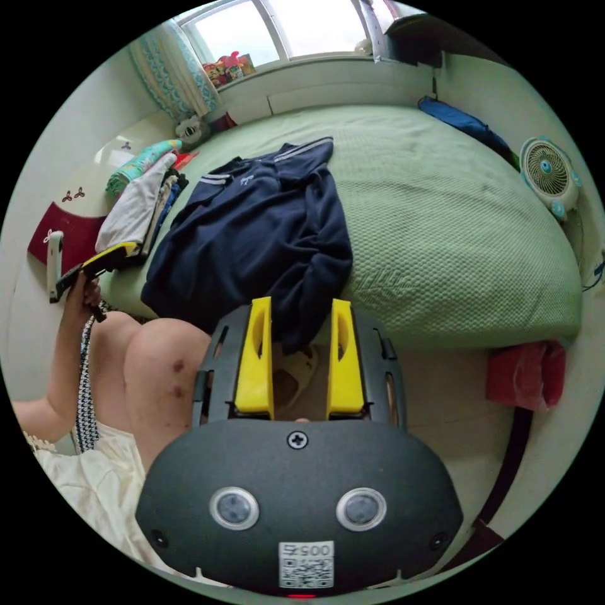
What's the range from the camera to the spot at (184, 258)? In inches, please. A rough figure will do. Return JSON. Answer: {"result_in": 12}
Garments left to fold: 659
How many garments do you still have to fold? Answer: 659 garments
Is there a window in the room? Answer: Yes, there is a window at the top of the view.
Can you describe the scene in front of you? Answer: I'm looking at a bedroom with a green-covered bed, where a dark navy shirt is spread out beside a pile of folded fabrics. A person sits at the lower left holding a device with yellow and black parts, and my own yellow-tipped gripper is in the foreground. There is also a window with a patterned curtain, a fan and a red bin or bag-like container on the floor.
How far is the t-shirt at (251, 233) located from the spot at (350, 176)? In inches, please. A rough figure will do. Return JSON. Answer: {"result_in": 9}
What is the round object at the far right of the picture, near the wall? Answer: A small electric fan
